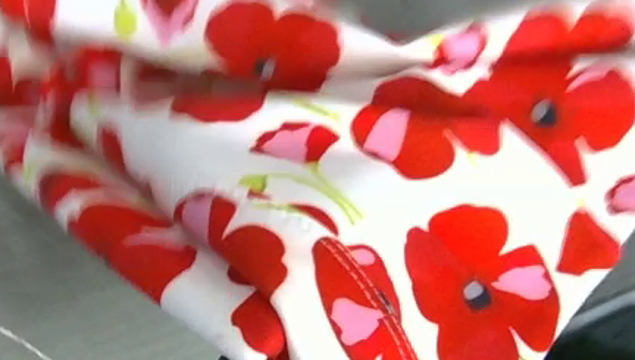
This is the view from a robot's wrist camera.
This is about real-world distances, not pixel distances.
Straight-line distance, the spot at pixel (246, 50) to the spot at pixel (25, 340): 201 millimetres.
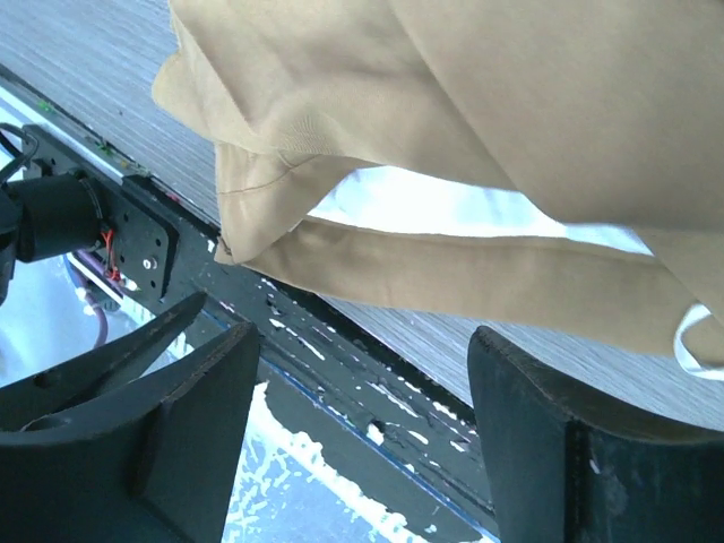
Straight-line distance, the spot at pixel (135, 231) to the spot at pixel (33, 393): 215 millimetres.
